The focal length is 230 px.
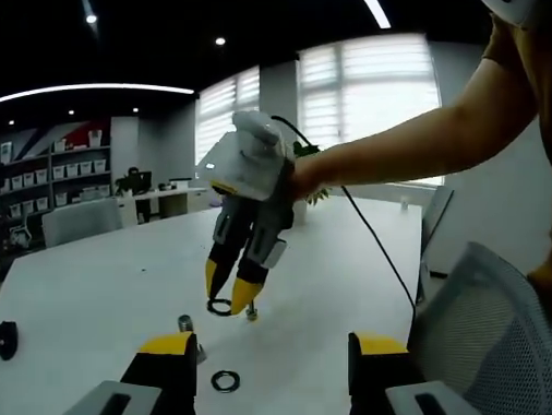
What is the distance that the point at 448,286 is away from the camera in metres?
0.280

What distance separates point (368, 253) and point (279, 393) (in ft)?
1.762

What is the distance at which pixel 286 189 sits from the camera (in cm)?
22.8

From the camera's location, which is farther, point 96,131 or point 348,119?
point 96,131

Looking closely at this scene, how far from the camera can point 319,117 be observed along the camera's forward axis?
8.781 feet

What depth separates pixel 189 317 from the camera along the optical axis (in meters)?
0.242

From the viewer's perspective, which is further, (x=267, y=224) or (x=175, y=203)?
(x=175, y=203)

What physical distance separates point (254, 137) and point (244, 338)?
27.3cm

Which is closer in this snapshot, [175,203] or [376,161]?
[376,161]

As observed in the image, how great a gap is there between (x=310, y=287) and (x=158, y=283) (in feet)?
1.097

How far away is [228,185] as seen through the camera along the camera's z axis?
0.190 m

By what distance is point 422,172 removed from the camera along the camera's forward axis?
0.824ft

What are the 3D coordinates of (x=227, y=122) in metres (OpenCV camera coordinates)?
(-0.808, -1.460, 3.706)

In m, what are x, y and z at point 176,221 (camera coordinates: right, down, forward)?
(-0.511, 0.061, 1.107)

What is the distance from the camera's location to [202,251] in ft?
2.186

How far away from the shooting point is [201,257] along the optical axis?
2.029 feet

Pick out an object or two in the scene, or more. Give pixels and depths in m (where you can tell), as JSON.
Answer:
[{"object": "office chair", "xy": [494, 340]}, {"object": "loose washer", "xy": [224, 380], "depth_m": 0.210}]

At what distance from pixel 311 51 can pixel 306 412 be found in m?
3.351
